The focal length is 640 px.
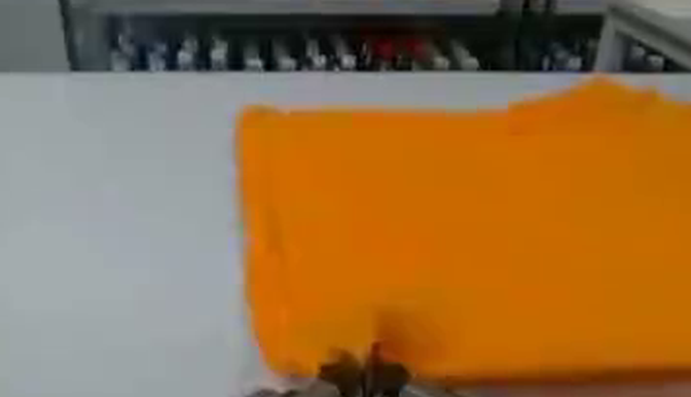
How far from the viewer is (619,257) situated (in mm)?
430

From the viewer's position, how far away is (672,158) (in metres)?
0.58

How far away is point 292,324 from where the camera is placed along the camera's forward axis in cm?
34.5

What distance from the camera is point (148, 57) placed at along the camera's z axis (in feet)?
4.81

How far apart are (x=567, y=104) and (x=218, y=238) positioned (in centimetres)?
41.9

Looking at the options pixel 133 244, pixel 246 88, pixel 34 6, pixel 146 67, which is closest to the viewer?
pixel 133 244

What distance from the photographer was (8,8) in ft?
6.11

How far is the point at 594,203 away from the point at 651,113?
23.5cm

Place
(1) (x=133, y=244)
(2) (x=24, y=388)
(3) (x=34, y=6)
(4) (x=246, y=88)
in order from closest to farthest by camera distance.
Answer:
(2) (x=24, y=388) < (1) (x=133, y=244) < (4) (x=246, y=88) < (3) (x=34, y=6)

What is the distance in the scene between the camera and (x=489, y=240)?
44.1 cm

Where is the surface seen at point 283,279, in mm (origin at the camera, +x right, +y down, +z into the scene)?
(-38, 49, 386)

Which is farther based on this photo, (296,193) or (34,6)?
(34,6)

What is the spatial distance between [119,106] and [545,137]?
0.41 meters

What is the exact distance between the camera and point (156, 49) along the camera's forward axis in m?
1.49

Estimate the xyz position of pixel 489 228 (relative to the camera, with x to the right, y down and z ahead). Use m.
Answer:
(0.100, 0.021, 0.454)

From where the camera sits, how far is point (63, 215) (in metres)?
0.45

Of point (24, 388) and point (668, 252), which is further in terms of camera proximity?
point (668, 252)

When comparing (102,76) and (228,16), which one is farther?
(228,16)

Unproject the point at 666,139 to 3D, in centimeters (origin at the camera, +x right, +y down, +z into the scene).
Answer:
(30.2, -5.5, 61.4)

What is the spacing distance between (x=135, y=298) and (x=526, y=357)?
222mm

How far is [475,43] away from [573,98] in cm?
96.1

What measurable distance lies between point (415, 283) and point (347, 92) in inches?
13.69

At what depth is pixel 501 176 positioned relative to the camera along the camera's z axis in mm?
526
